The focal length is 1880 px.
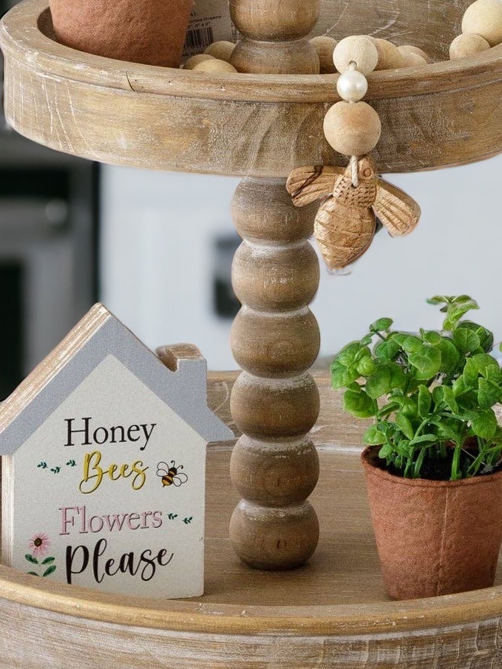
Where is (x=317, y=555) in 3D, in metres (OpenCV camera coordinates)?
(0.03, 0.11, 0.98)

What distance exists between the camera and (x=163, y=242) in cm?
223

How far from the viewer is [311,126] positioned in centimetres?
79

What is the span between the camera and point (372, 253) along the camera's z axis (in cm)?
217

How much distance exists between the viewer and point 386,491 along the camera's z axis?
873mm

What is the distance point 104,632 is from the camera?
32.1 inches

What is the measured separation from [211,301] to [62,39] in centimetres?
140

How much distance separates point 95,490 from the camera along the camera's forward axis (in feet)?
2.85

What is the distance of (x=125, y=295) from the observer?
7.39 feet

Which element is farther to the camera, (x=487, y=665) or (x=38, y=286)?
(x=38, y=286)

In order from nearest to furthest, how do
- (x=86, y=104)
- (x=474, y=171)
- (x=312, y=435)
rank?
(x=86, y=104) → (x=312, y=435) → (x=474, y=171)

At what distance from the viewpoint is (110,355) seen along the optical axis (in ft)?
2.78

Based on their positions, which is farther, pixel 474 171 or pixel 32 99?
pixel 474 171

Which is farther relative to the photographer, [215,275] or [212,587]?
[215,275]

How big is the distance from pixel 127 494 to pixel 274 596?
96 millimetres

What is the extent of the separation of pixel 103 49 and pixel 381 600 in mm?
295

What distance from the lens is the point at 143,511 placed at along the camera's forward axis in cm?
88

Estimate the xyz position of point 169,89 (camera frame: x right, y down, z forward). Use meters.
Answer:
(-0.03, -0.10, 0.78)

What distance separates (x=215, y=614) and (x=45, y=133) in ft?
0.73

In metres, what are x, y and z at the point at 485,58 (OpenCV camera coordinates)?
(0.10, -0.12, 0.82)

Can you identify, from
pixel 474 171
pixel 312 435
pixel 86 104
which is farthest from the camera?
pixel 474 171

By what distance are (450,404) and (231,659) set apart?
150mm

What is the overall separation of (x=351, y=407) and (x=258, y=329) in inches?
3.7
